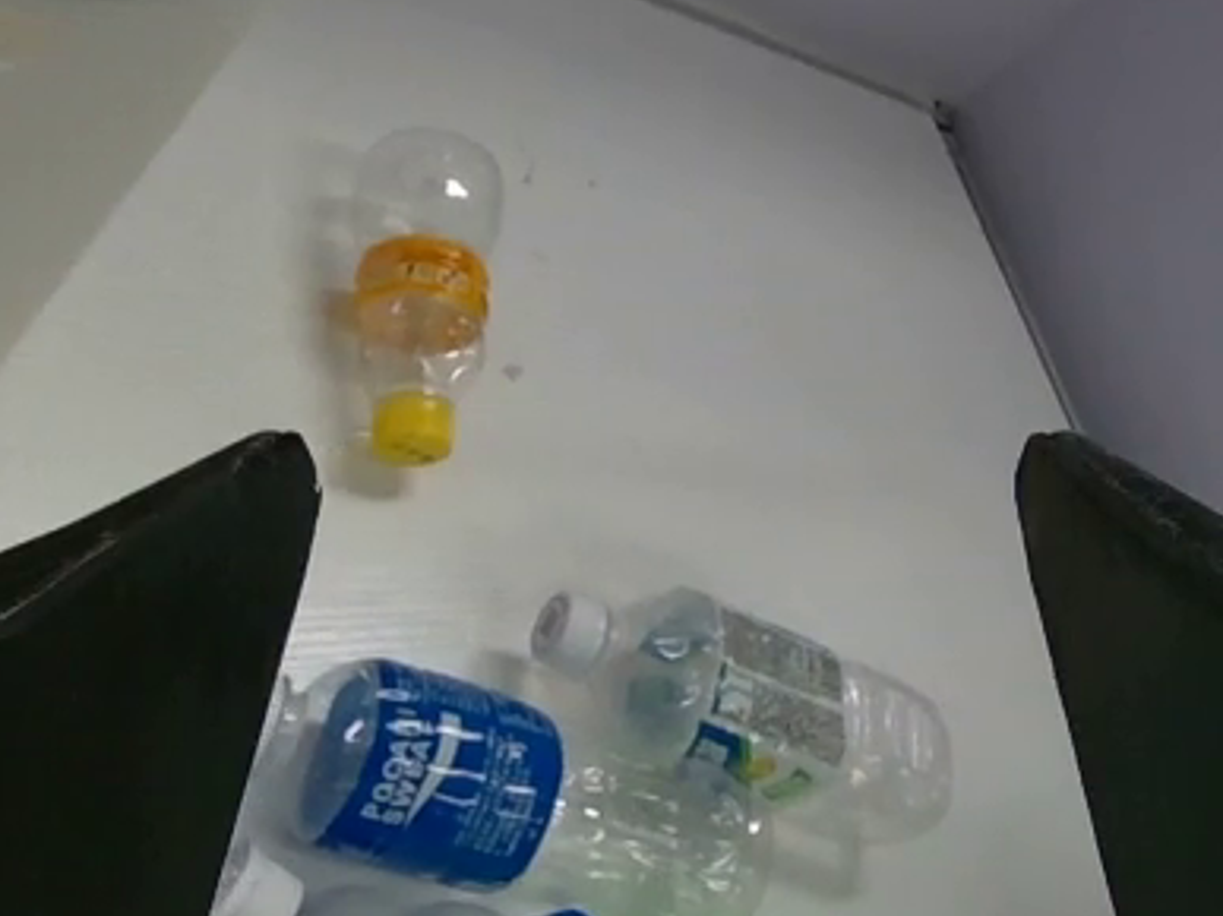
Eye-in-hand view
- Viewed in portrait after a clockwise quarter-turn, does the blue-capped bottle located at <396, 769> lie toward the top or bottom?
= top
- From which side should air be blown at the blue-capped bottle located at <396, 769> to move it away from the photo's middle, left or right?
= right
